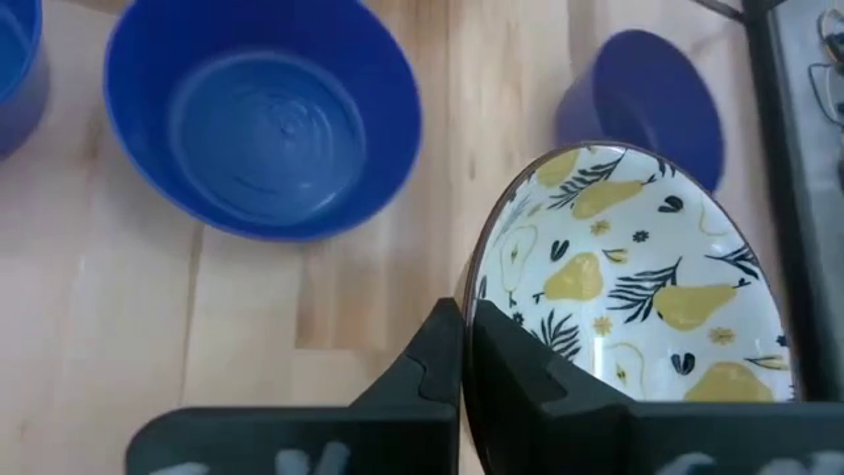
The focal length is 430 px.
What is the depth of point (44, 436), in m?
0.146
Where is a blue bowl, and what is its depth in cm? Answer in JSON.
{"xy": [261, 98], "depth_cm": 20.4}
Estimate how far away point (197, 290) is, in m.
0.176
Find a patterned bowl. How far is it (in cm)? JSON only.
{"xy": [613, 263], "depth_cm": 15.2}
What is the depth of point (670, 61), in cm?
27.9
